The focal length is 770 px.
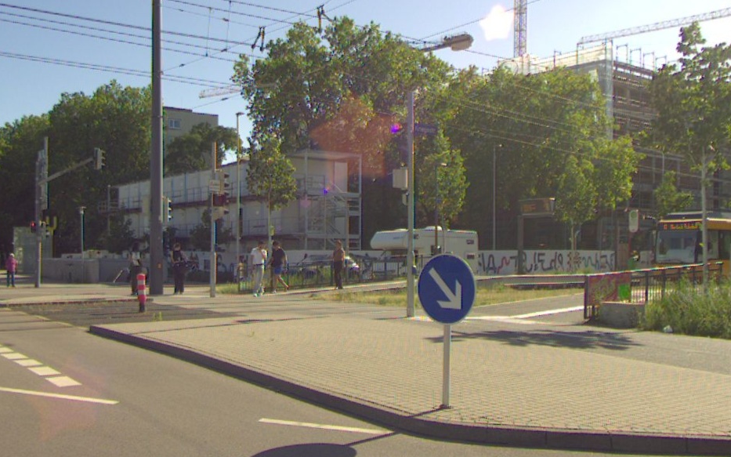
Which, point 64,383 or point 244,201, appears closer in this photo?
point 64,383

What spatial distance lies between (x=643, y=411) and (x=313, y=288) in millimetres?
18101

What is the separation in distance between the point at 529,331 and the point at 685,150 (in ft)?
23.3

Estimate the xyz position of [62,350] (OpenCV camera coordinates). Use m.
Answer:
(-3.97, 1.52, 9.61)

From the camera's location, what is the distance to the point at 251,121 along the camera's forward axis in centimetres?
6938

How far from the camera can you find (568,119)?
73000 mm

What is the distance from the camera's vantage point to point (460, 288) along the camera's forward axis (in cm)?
667

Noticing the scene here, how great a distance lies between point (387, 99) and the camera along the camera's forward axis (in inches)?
2841

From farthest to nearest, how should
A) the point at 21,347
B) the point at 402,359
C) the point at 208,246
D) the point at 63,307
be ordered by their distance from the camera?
the point at 208,246, the point at 63,307, the point at 21,347, the point at 402,359

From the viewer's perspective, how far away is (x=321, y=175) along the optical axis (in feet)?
175

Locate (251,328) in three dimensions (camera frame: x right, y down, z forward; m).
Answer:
(-1.70, 1.41, 11.24)

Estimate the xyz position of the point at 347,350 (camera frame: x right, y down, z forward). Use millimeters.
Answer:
(-241, 1439, 9573)

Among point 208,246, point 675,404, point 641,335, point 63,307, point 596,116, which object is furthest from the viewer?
point 596,116

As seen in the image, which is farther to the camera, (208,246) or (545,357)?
(208,246)

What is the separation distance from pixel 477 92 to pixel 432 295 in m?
62.0

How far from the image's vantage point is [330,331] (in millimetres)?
11148

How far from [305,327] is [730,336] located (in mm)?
7320

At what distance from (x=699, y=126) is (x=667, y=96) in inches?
37.9

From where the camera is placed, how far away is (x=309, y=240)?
5617 centimetres

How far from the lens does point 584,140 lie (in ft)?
226

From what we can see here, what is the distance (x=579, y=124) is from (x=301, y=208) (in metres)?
28.6

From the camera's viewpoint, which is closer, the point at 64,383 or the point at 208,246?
the point at 64,383

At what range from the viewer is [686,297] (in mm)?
16045
